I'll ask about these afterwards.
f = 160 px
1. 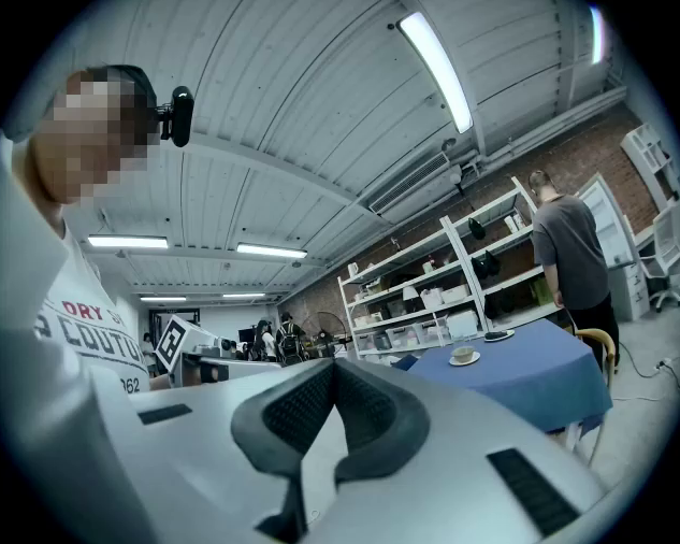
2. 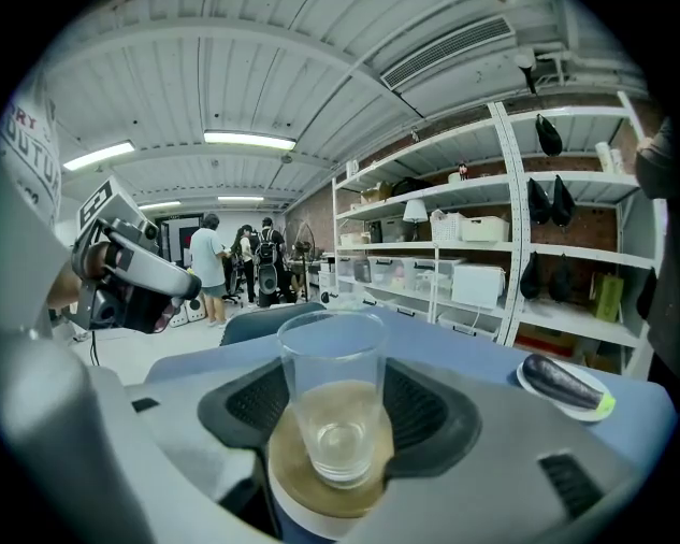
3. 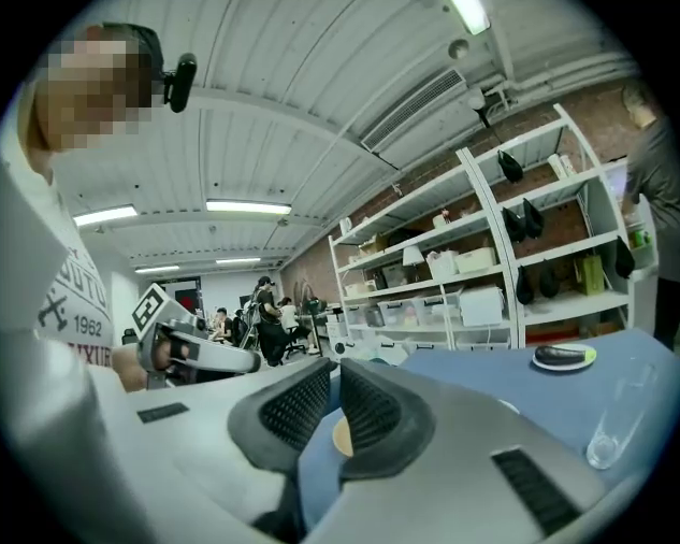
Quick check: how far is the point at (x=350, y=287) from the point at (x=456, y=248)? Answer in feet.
4.6 feet.
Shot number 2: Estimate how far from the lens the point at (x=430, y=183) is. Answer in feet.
3.6 feet.
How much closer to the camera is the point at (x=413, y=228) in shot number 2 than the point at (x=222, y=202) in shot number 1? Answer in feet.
0.8 feet.
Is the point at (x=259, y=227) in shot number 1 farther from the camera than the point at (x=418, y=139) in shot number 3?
Yes.
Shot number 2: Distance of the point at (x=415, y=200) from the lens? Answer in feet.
4.0 feet.
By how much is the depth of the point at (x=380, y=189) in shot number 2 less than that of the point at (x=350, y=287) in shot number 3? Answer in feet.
2.3 feet.
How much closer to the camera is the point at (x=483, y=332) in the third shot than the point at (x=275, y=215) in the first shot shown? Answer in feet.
4.0 feet.
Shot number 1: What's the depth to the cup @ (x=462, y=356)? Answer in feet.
1.9 feet.
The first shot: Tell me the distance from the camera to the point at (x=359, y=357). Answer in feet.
8.2 feet.
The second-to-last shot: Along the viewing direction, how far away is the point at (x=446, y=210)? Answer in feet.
4.9 feet.
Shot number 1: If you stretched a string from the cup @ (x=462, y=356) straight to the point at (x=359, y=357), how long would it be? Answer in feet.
7.3 feet.
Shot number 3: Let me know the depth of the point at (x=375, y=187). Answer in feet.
7.5 feet.
